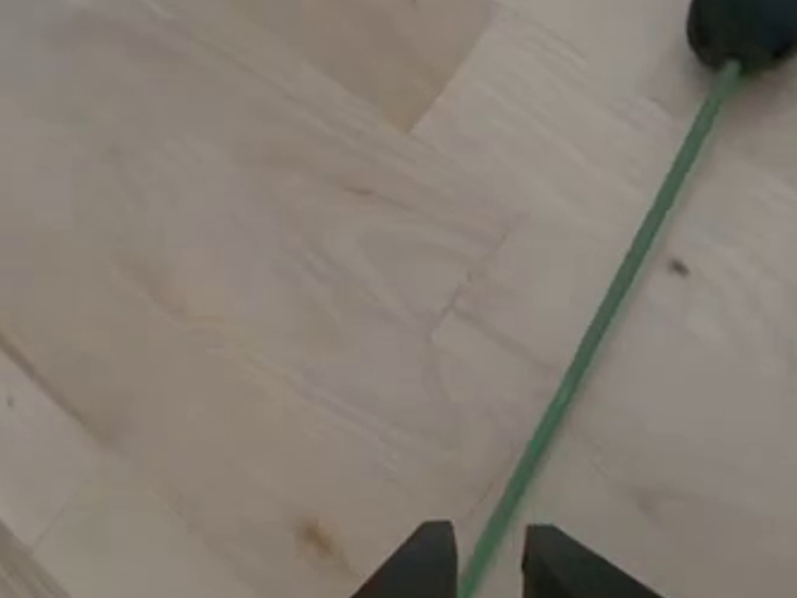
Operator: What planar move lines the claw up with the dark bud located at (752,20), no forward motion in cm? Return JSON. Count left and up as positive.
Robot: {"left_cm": -7.3, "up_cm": 8.1}
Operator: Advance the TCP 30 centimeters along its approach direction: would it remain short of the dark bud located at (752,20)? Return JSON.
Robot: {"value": false}
